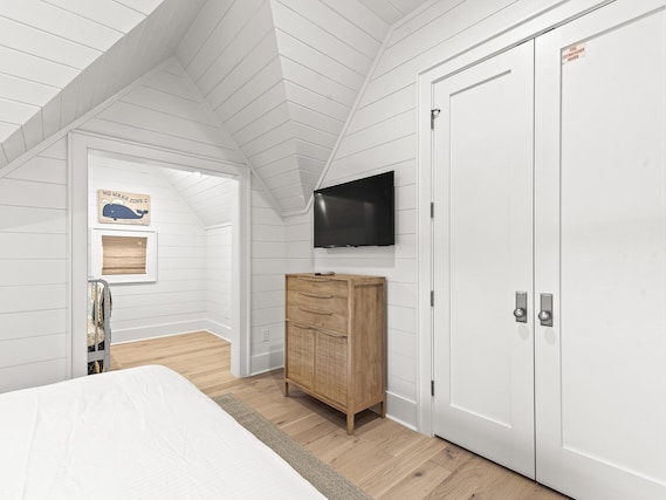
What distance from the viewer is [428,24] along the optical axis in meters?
2.22

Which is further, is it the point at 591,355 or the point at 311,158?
the point at 311,158

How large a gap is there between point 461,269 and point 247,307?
2.11 meters

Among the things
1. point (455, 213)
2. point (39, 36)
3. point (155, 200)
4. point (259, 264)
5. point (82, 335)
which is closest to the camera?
point (39, 36)

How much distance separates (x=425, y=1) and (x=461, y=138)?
3.25 ft

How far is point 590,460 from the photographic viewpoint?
5.12 feet

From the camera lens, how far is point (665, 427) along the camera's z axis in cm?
138

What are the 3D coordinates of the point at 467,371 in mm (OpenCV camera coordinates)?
(819, 739, 2031)

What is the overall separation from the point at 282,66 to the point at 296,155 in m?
0.71

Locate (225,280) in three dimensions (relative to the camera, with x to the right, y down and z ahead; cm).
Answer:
(-151, 43, 473)

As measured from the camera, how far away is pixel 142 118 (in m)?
2.77

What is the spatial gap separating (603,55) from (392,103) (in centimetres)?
123

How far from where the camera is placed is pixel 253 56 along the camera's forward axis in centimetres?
236

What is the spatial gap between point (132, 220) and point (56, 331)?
2526 mm

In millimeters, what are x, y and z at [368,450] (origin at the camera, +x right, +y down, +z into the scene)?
(214, 1215, 2037)

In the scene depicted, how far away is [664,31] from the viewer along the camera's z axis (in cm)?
138

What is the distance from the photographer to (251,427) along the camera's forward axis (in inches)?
89.3

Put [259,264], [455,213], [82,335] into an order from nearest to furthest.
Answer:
[455,213], [82,335], [259,264]

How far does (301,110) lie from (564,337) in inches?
87.8

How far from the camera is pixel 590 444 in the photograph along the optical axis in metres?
1.57

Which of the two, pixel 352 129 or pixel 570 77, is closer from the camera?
pixel 570 77

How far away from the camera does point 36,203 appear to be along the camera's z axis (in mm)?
2338

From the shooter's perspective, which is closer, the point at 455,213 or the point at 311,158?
the point at 455,213
